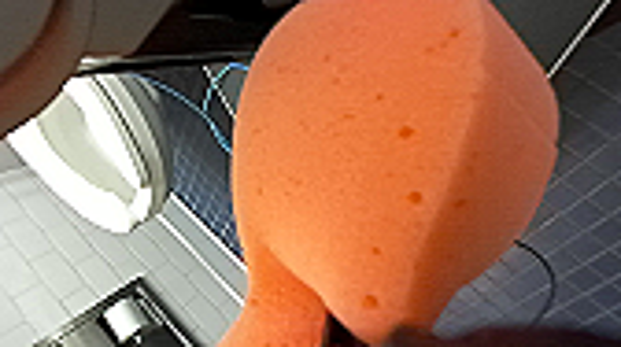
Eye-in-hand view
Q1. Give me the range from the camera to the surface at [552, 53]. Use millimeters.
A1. 336 millimeters.

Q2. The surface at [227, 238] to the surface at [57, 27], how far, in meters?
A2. 1.155 meters.

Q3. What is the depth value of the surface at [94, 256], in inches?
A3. 44.7 inches.

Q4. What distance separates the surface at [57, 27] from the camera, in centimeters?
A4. 9.6 centimeters.

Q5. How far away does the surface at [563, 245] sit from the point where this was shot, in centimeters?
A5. 65.4 centimeters.

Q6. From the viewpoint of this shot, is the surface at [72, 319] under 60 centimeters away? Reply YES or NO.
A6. NO.

